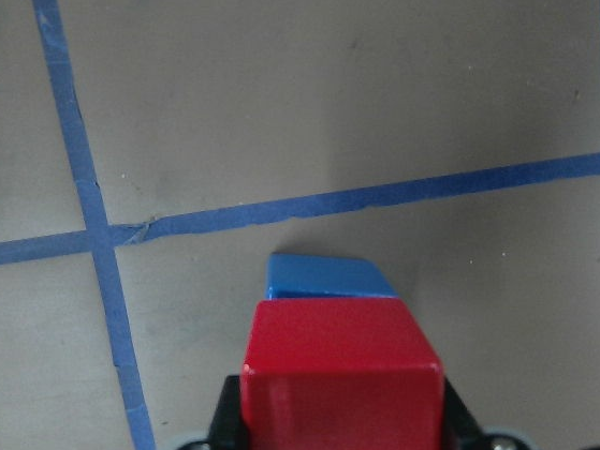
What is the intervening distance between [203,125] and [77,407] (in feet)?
0.481

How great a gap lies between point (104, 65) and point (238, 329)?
0.427 ft

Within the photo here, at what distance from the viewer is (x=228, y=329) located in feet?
0.766

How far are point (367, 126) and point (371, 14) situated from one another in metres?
0.047

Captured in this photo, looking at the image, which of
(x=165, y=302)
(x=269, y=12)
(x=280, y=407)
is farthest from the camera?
(x=165, y=302)

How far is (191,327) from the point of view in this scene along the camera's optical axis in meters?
0.232

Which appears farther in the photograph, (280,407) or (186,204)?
(186,204)

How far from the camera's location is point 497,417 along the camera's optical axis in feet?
0.817

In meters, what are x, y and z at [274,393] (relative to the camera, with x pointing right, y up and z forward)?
(-0.007, -0.043, 0.128)

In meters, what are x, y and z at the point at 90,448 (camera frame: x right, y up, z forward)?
(-0.101, -0.108, 0.242)

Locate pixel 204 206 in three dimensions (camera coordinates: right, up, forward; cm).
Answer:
(-4.3, 0.8, 22.2)

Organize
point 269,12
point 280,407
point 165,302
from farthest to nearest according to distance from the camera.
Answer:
point 165,302 > point 269,12 > point 280,407

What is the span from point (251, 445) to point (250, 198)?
11.9 centimetres

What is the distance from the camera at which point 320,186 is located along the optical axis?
223mm

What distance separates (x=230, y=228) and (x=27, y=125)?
0.097 metres

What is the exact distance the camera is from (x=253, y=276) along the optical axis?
0.752 ft

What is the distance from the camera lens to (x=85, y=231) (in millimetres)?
222

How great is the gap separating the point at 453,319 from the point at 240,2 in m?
0.171

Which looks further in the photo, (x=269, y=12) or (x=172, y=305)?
(x=172, y=305)

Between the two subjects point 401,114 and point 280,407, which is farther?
point 401,114

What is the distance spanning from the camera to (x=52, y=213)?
21.9 cm

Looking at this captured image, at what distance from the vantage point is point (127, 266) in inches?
8.87

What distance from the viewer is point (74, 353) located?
0.762ft
